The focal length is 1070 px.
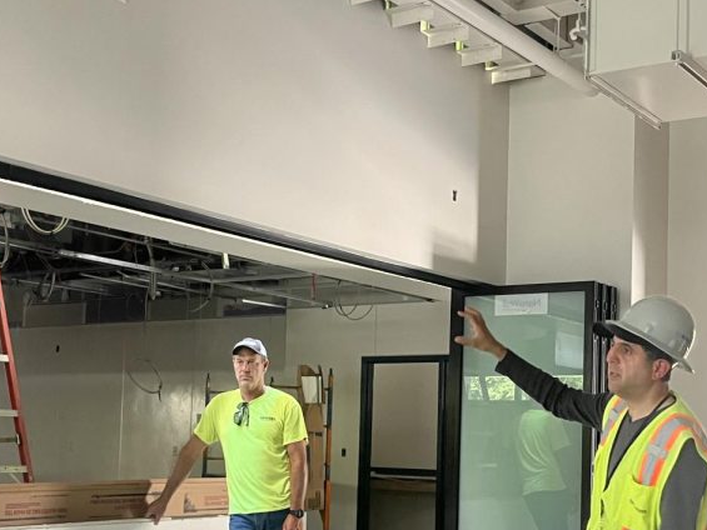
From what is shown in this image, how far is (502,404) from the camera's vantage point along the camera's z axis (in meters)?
6.02

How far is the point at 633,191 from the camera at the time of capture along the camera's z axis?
19.6ft

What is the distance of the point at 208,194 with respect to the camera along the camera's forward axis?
4.29 m

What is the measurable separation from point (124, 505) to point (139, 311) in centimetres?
630

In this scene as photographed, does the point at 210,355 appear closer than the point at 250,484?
No

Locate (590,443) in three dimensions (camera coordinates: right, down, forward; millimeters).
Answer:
(1277, 962, 5647)

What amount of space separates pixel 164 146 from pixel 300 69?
0.97 metres

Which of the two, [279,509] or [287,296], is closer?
[279,509]

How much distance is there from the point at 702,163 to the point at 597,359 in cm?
154

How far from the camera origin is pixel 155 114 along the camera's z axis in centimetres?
412

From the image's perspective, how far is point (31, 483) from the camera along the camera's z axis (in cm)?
461

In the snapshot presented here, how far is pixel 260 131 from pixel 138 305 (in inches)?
269

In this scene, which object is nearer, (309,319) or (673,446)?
(673,446)

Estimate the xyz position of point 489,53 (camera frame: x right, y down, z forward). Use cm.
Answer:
(74, -113, 585)

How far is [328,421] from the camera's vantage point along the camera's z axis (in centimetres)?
958

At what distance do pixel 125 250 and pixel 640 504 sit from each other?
268 inches

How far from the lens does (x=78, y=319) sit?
11.4 meters

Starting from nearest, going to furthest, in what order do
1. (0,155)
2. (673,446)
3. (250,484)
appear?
1. (673,446)
2. (0,155)
3. (250,484)

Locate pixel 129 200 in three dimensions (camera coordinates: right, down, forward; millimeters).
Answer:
(-838, -235, 4076)

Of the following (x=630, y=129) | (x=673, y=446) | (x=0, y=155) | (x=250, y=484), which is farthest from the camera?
(x=630, y=129)

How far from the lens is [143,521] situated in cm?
483

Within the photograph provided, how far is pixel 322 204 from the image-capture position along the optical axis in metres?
4.88

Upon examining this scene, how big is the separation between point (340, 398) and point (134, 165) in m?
7.10
